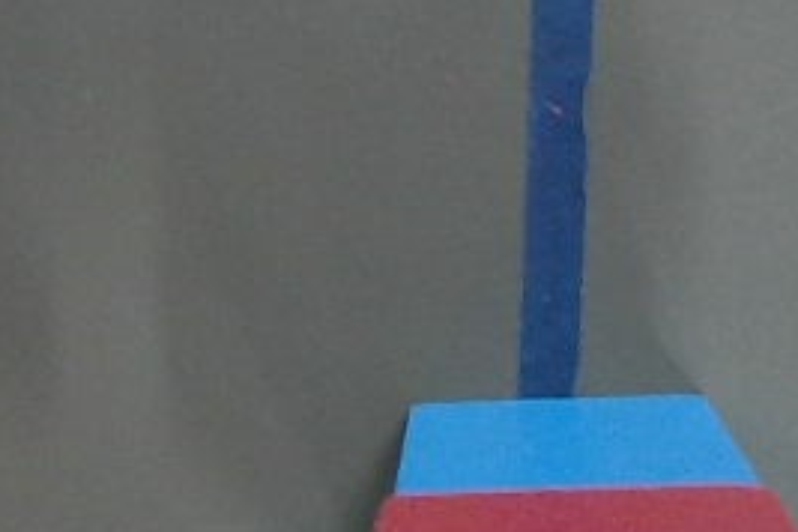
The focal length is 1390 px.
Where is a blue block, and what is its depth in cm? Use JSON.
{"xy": [662, 440], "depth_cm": 20.4}
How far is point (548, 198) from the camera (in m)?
0.227
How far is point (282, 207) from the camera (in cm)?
22.7
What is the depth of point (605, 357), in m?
0.229
